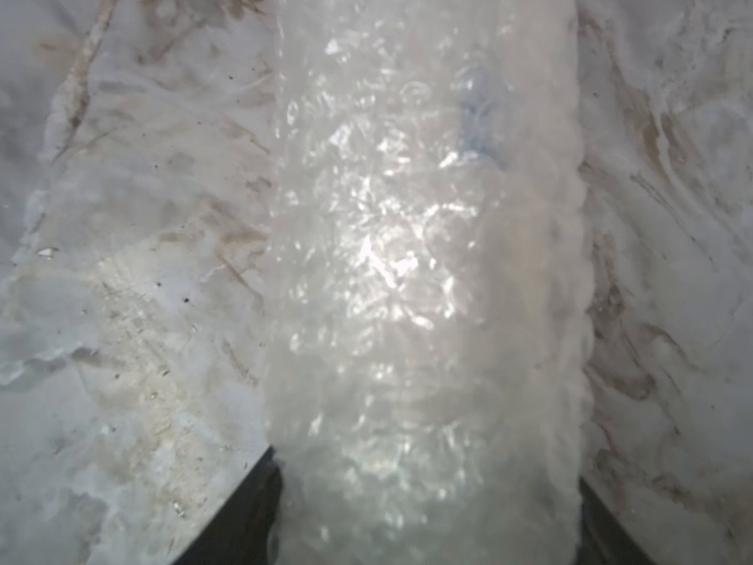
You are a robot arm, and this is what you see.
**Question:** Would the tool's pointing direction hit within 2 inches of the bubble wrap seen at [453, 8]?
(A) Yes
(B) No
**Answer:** B

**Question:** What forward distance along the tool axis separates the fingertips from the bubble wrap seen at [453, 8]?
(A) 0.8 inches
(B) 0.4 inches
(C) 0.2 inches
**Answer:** A

